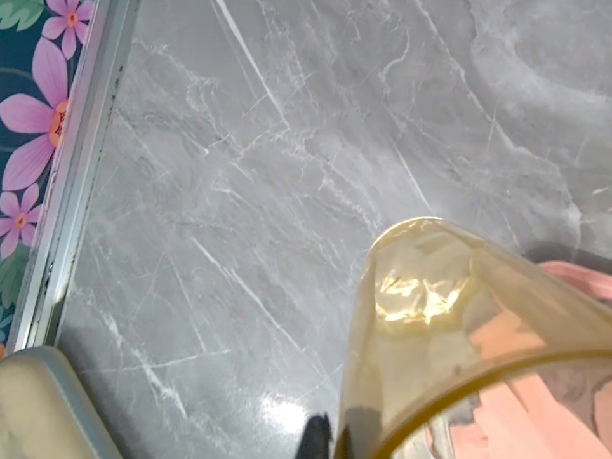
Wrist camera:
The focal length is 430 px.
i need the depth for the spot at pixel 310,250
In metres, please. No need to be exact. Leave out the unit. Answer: 0.34
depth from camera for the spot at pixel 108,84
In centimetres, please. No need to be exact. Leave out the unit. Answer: 37
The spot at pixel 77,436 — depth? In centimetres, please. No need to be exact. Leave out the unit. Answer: 35
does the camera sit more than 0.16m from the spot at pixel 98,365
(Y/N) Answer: Y
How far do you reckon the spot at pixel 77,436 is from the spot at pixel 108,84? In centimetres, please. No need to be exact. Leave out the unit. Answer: 26
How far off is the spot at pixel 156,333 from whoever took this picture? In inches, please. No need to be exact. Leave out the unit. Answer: 15
